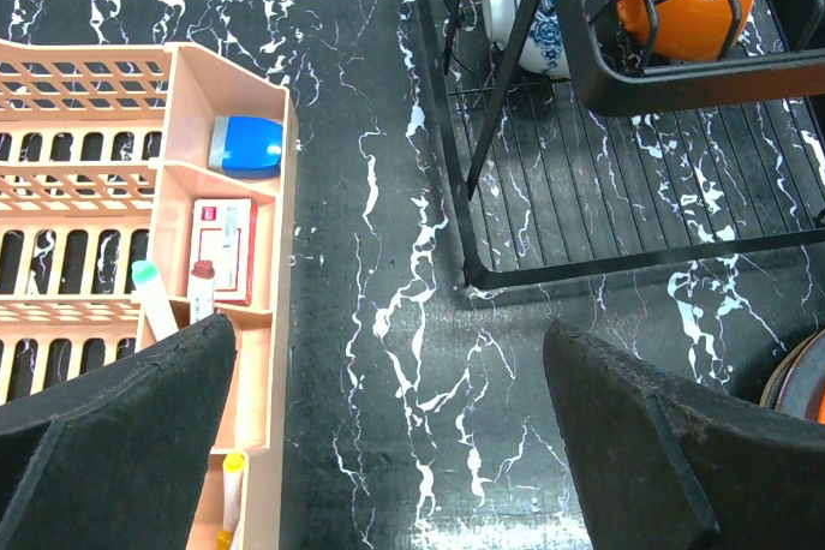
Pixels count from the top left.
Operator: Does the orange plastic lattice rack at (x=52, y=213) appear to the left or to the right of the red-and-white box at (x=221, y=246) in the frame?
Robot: Left.
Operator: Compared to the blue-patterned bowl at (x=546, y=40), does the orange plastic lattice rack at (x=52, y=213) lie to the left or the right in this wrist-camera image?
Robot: Left.
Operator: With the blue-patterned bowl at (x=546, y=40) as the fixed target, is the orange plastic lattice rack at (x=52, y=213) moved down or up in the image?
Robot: Up.
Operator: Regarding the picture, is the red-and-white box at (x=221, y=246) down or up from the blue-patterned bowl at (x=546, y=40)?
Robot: Down.
